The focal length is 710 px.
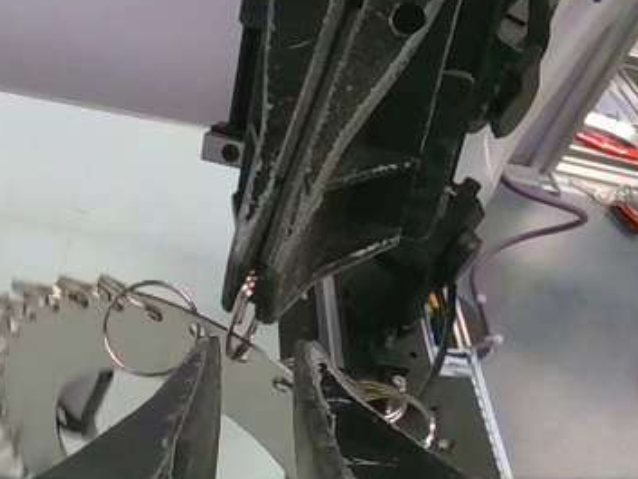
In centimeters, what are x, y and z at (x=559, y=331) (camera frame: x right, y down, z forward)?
(22.0, 8.5, 66.5)

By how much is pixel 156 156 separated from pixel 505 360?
379mm

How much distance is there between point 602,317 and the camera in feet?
2.304

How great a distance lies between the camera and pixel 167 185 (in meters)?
0.663

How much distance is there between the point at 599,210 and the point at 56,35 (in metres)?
0.648

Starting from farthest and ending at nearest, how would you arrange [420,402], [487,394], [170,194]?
[170,194] > [487,394] > [420,402]

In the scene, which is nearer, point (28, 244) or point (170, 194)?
point (28, 244)

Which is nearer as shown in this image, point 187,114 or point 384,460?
point 384,460

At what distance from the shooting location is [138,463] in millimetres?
81

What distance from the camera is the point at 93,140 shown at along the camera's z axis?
26.96 inches

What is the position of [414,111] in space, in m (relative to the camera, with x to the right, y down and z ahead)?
(0.026, -0.035, 0.200)

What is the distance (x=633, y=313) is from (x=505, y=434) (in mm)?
252

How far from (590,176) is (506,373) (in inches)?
16.53

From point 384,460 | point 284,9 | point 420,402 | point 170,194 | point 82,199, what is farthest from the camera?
point 170,194

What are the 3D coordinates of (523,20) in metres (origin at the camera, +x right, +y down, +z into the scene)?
(0.089, -0.095, 0.320)

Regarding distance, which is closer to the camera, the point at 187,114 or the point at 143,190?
the point at 143,190

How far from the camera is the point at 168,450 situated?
3.38 inches

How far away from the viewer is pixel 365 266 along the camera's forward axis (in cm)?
56.4

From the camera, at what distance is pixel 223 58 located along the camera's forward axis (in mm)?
769

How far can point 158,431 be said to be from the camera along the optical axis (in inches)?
3.64

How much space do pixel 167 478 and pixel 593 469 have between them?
541mm

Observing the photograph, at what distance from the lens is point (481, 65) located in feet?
0.696

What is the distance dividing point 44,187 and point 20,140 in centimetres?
7.3
